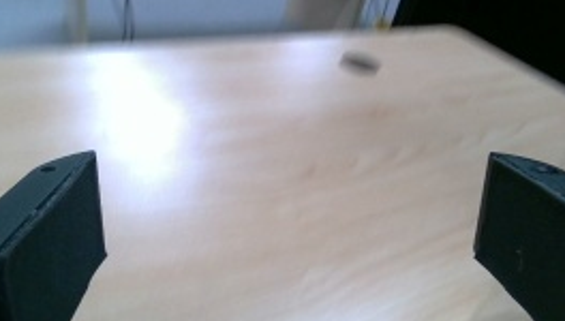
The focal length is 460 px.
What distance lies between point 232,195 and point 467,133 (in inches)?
10.70

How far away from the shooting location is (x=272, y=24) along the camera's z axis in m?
2.316

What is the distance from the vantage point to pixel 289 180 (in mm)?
368

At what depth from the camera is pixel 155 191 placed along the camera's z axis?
0.328 m

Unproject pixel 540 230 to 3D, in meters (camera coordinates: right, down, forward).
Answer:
(0.045, 0.012, 0.085)

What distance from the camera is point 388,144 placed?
43.8 cm

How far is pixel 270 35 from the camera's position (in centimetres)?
221.1

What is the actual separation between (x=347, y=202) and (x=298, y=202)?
0.039 metres

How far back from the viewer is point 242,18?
2302 mm

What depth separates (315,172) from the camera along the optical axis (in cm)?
38.3

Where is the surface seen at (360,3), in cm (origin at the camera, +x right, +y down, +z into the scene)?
(33.6, -68.6, 202.9)

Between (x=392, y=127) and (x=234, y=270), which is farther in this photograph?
(x=392, y=127)

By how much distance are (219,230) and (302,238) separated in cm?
5.7

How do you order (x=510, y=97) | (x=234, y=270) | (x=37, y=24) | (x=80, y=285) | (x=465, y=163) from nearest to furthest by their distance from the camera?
(x=80, y=285), (x=234, y=270), (x=465, y=163), (x=510, y=97), (x=37, y=24)

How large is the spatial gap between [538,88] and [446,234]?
36.4 centimetres

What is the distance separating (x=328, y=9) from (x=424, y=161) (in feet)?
6.176

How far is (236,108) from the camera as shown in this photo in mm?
438

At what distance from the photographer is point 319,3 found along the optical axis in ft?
7.248

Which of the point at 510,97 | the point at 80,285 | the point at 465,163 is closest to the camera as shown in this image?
the point at 80,285

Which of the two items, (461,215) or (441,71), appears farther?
(441,71)

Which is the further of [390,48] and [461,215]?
[390,48]

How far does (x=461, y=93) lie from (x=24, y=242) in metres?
0.564

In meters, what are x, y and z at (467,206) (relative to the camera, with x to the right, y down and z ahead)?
(0.148, 0.037, 0.386)
